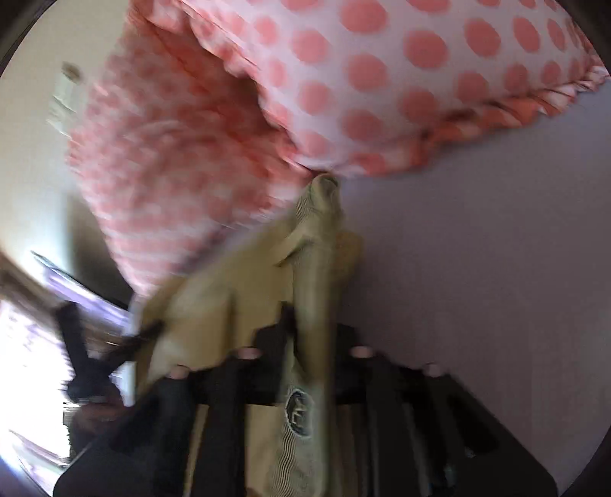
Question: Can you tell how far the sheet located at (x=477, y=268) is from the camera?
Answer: 3.6 in

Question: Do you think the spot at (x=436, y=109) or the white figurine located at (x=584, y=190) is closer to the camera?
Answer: I can't tell, because I don't see any white figurine.

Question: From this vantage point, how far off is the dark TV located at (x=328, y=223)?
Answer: I don't see a dark TV.

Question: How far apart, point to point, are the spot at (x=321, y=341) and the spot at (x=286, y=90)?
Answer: 6.9 in

